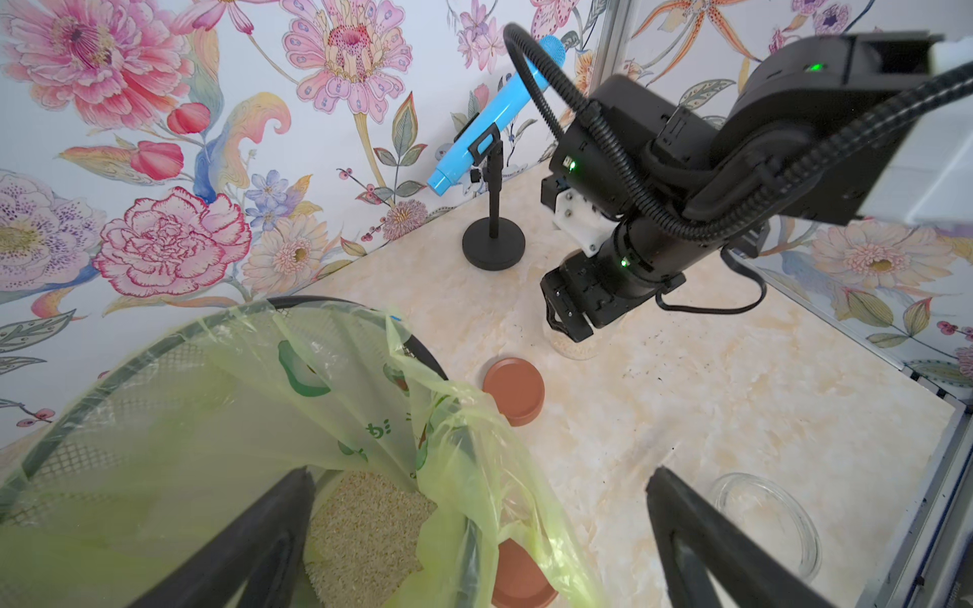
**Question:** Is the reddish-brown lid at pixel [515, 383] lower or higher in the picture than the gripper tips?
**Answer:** Higher.

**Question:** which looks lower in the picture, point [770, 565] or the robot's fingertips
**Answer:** Point [770, 565].

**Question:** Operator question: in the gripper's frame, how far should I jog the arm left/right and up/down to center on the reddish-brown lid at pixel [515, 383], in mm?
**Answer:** 44 mm right, 210 mm down.

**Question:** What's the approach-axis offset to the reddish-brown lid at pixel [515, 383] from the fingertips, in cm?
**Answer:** Around 29.0 cm.

